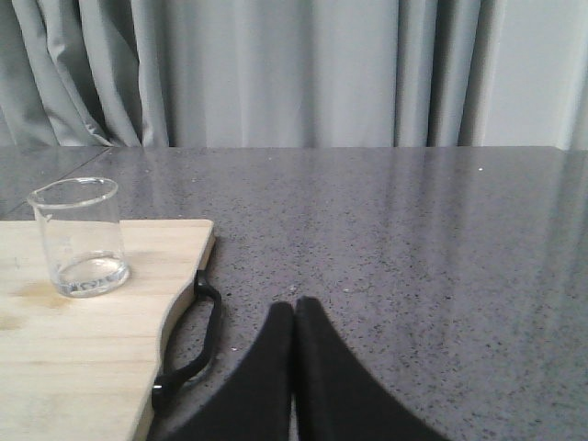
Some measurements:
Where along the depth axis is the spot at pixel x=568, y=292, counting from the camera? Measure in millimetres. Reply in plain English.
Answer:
In this image, the depth of the spot at pixel x=568, y=292 is roughly 310 mm.
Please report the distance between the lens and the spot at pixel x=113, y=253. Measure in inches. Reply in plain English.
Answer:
The spot at pixel x=113, y=253 appears at a camera distance of 11.0 in.
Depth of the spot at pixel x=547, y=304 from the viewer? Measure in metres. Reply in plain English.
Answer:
The spot at pixel x=547, y=304 lies at roughly 0.296 m from the camera.
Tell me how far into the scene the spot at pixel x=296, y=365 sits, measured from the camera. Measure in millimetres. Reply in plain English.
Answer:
The spot at pixel x=296, y=365 has a depth from the camera of 92 mm.
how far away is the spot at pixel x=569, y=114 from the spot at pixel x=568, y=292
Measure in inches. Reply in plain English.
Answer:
The Euclidean distance from the spot at pixel x=568, y=292 to the spot at pixel x=569, y=114 measures 17.6 in.
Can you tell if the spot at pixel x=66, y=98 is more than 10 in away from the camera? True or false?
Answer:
true
